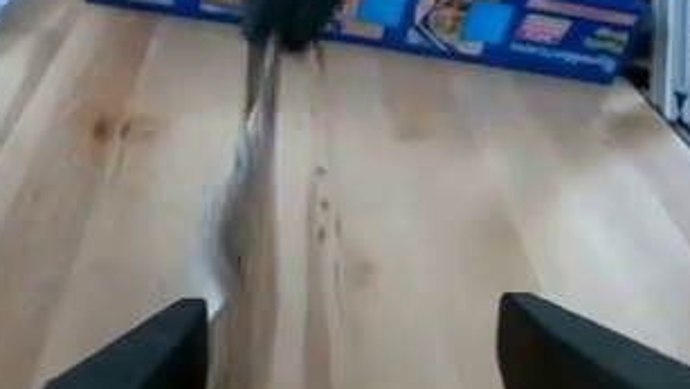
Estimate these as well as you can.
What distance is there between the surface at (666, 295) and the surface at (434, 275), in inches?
4.0 in.
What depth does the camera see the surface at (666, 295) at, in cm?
31.3 cm.
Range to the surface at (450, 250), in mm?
304 mm.
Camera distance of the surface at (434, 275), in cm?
28.7 cm.
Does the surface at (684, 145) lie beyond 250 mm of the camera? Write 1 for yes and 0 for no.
1
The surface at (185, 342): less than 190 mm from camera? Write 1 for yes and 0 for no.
1
